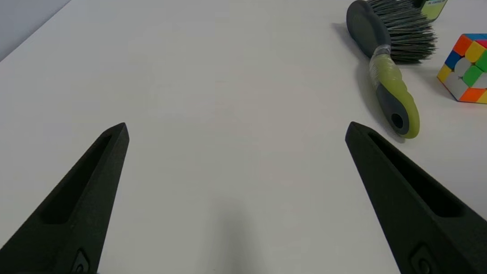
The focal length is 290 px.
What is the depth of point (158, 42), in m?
0.415
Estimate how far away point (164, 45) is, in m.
0.408
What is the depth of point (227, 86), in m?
0.332
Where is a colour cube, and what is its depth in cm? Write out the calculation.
Position in the image: (471, 71)
Opposite edges: (469, 33), (469, 102)
Apparent size = 102 - 33 = 69 px
Physical size ≈ 7.3 cm
Distance from the camera = focal length × physical size / apparent size = 290 × 7.3 / 69 = 30.7 cm
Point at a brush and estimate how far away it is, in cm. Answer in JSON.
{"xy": [389, 27], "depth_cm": 37.4}
